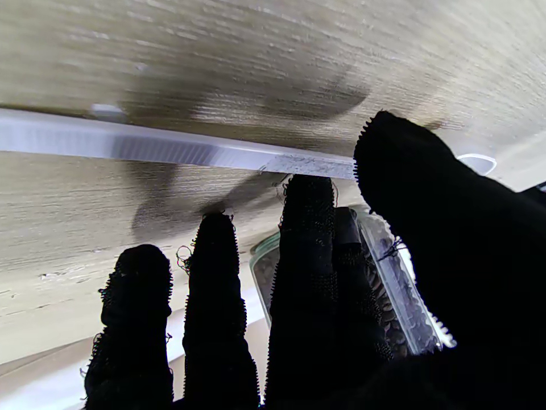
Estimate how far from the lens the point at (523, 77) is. I'd estimate 11.5 centimetres.
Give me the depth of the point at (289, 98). Roughly 8.0 centimetres from the viewpoint.
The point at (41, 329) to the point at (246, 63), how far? Looks like 29.9 centimetres.
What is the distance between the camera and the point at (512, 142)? I'd say 21.0 centimetres.
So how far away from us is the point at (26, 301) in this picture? I'd say 17.3 centimetres.
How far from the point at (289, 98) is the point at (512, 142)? Somewhere around 21.1 centimetres.
